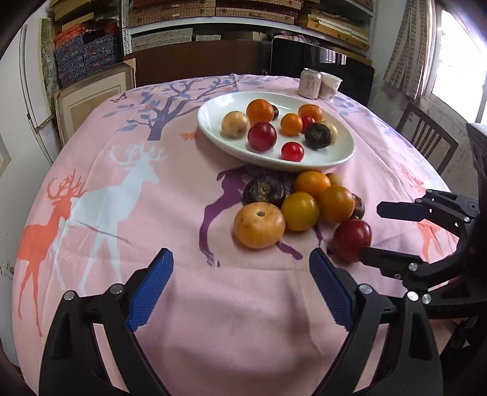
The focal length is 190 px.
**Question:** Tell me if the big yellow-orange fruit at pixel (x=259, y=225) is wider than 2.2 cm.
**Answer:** yes

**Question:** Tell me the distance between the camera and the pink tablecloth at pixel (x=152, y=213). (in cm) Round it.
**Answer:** I'd say 18 cm.

